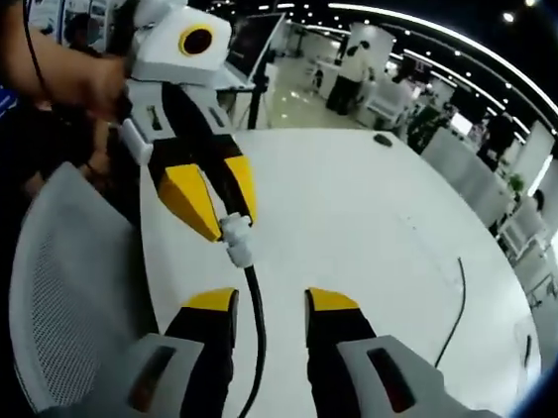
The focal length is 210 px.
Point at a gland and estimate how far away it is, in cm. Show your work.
Pixel: (236, 241)
Edges: (233, 213), (243, 268)
Size in the image = sqrt((243 - 233)^2 + (268 - 213)^2) = 56 px
Physical size ≈ 3.4 cm
Depth = focal length * physical size / size in the image = 210 * 3.4 / 56 = 12.8 cm
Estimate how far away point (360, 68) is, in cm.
284.9
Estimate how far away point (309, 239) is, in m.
0.371
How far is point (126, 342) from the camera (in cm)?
17.8
